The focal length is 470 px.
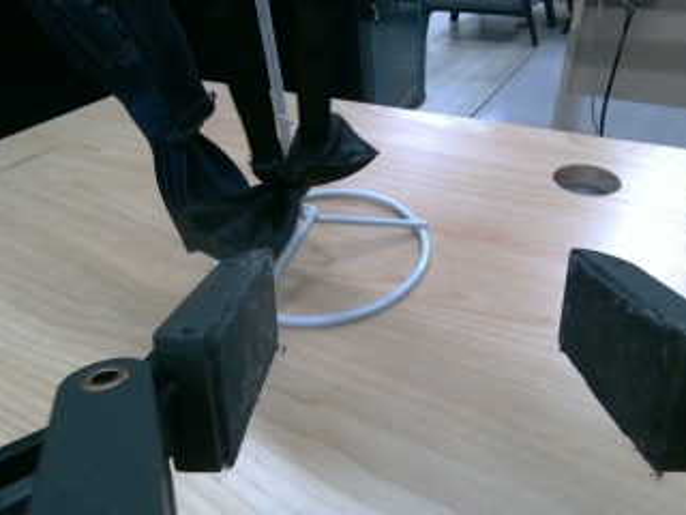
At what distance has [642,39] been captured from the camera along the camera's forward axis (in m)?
1.16

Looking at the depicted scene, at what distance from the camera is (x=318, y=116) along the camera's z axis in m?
0.20

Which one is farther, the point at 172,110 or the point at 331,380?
the point at 331,380

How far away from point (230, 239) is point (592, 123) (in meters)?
1.44

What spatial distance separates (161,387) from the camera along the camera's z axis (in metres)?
0.07

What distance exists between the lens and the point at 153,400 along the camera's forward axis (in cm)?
6.4

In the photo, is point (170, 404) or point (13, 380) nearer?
point (170, 404)

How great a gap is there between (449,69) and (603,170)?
2.52 metres

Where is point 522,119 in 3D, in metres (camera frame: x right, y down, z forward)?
(0.797, -0.615, 2.005)

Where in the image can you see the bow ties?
(219, 174)

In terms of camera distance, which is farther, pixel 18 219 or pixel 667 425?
pixel 18 219

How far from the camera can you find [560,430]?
0.19 meters

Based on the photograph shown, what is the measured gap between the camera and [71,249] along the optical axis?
33.4 centimetres

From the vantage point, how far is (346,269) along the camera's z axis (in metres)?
0.29

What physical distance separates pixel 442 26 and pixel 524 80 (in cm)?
129.9

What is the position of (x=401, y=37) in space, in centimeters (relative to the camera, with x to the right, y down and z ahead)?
(22.4, -82.4, 172.8)

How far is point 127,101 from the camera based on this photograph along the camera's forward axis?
196 mm

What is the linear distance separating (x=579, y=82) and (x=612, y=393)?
1.48m
